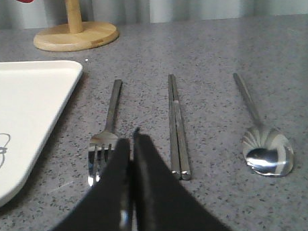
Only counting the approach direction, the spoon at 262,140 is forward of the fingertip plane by 5.2 inches.
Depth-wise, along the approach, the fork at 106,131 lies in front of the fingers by 6.5 inches.
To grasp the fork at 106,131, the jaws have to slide left.
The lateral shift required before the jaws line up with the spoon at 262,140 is 4.1 inches to the right.
